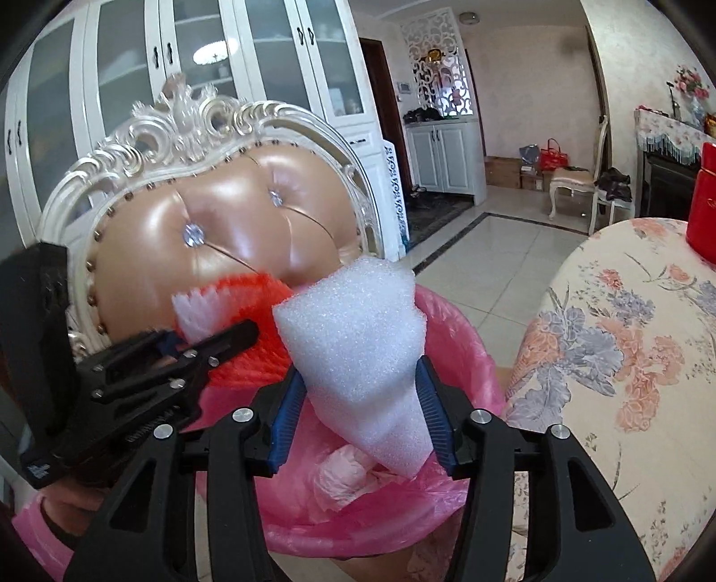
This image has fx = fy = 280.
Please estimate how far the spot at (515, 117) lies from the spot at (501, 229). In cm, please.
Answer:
About 210.0 cm.
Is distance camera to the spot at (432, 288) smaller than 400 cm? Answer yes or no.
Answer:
Yes.
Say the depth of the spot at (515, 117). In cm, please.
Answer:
About 271.7 cm.
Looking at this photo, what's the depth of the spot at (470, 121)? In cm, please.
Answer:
About 231.4 cm.
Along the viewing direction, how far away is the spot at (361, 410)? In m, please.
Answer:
About 0.103 m.
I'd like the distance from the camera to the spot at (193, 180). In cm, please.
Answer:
About 25.7 cm.
